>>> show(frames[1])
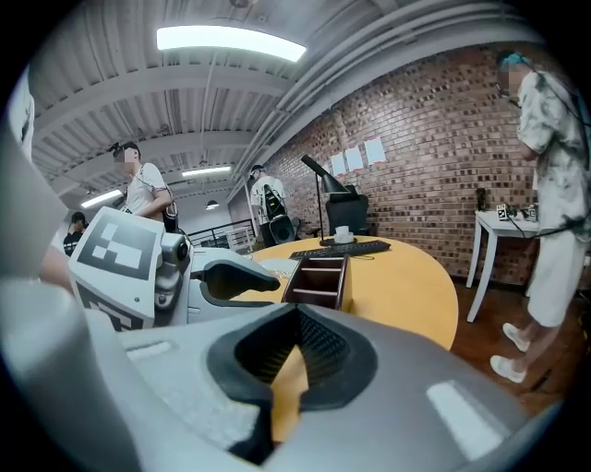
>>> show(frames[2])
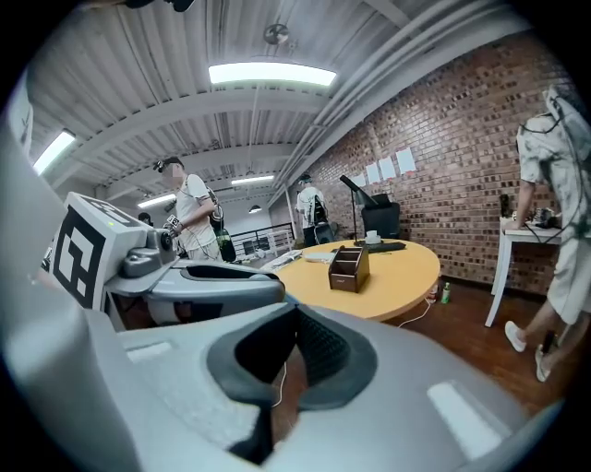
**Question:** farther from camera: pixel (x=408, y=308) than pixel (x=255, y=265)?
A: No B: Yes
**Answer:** A

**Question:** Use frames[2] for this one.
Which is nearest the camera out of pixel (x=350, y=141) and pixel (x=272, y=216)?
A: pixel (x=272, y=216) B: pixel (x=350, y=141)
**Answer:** B

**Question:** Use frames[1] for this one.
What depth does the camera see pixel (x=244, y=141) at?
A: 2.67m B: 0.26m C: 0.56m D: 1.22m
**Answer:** A

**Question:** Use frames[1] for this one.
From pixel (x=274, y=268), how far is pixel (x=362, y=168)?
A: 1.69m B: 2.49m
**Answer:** A

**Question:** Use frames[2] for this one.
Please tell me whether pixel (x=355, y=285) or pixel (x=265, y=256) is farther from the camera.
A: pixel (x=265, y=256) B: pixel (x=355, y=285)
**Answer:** A

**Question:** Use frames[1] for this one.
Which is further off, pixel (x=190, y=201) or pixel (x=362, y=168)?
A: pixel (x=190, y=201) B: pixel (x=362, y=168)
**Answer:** A

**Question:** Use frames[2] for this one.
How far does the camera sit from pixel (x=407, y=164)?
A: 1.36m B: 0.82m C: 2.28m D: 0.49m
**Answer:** A

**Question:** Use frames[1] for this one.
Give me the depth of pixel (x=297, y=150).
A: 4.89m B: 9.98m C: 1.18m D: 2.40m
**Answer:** D

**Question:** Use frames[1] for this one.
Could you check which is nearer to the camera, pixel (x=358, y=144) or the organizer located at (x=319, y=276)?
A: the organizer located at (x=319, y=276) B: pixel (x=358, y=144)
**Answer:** A

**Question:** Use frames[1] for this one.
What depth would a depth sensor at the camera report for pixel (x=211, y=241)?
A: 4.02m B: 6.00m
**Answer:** A

